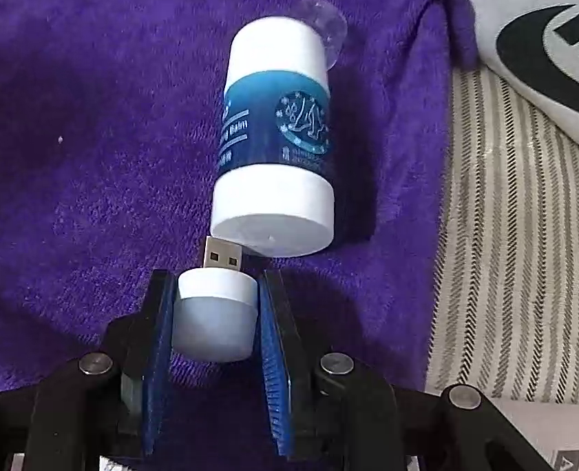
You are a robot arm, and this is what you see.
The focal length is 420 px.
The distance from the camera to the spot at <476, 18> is 15.6 cm.
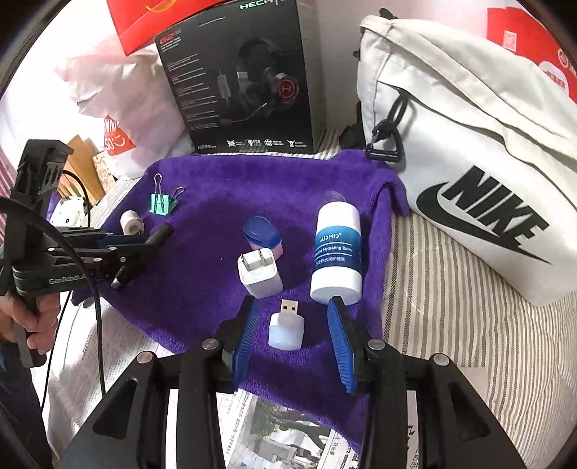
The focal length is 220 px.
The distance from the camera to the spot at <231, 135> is 29.5 cm.
